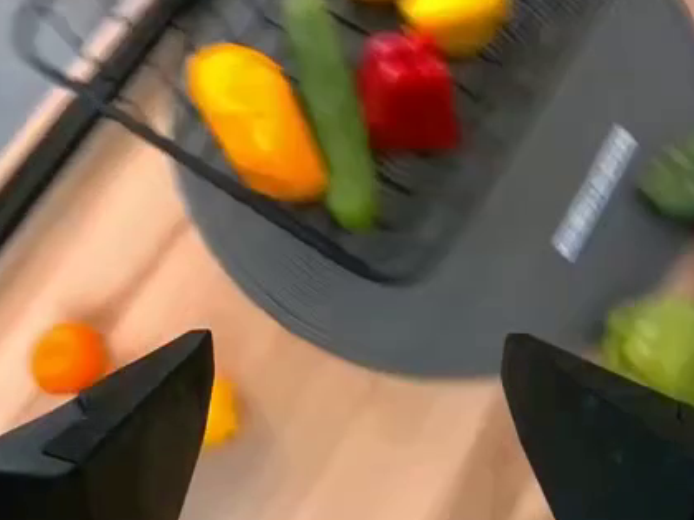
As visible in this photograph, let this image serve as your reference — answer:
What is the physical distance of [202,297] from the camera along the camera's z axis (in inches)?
13.34

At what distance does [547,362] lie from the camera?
0.092 m

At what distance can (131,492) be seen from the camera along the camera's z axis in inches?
2.66

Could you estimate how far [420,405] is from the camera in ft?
1.078

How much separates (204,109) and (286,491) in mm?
234

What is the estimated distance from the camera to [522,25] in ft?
1.244

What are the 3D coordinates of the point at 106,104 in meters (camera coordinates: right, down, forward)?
(-0.164, -0.106, 0.356)

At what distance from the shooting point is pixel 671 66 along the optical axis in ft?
1.234

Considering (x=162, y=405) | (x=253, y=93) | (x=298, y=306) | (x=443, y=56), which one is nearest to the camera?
(x=162, y=405)

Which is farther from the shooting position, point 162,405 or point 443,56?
point 443,56

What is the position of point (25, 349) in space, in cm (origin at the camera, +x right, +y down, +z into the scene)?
(-20.6, 5.7, 33.0)

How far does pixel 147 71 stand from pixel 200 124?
0.185 feet

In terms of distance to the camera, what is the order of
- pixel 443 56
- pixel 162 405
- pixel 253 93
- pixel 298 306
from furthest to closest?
pixel 443 56, pixel 298 306, pixel 253 93, pixel 162 405

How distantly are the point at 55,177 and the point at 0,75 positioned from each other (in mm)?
1217

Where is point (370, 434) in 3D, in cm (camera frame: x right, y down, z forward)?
(1.4, 10.6, 32.4)

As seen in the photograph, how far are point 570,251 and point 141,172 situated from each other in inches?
11.29

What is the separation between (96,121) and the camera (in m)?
0.360

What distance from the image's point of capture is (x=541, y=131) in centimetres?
36.5

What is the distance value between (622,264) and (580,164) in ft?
0.232

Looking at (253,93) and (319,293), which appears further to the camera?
(319,293)

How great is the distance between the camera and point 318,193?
0.325 meters
